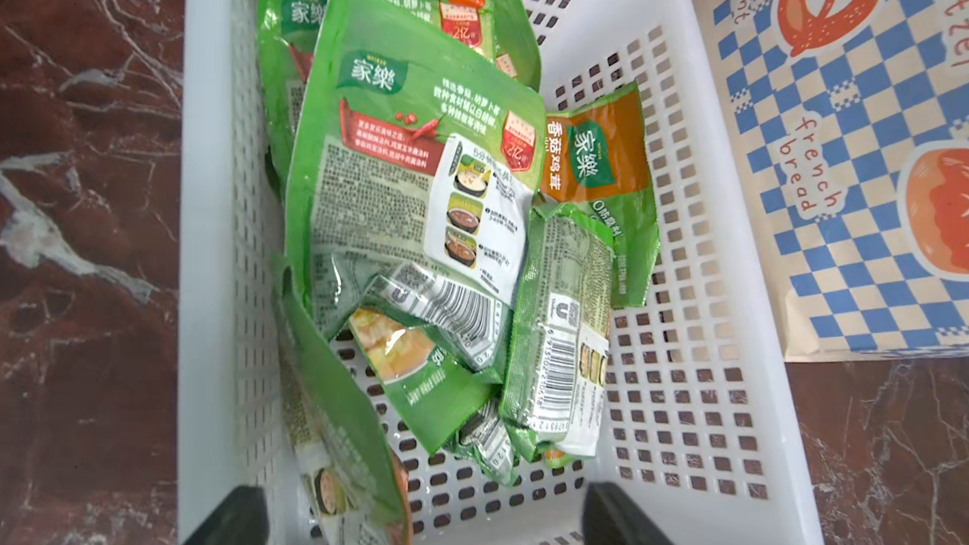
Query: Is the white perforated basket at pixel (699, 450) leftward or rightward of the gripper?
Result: right
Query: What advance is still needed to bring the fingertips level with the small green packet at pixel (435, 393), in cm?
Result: 10.1
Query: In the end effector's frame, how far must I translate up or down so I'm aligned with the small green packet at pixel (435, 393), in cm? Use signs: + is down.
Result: 6.9
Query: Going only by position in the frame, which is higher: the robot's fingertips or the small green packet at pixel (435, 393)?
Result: the small green packet at pixel (435, 393)
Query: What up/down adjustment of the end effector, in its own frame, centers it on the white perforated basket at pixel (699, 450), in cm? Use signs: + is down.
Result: 11.6
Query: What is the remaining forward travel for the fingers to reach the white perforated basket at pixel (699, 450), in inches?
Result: 4.3
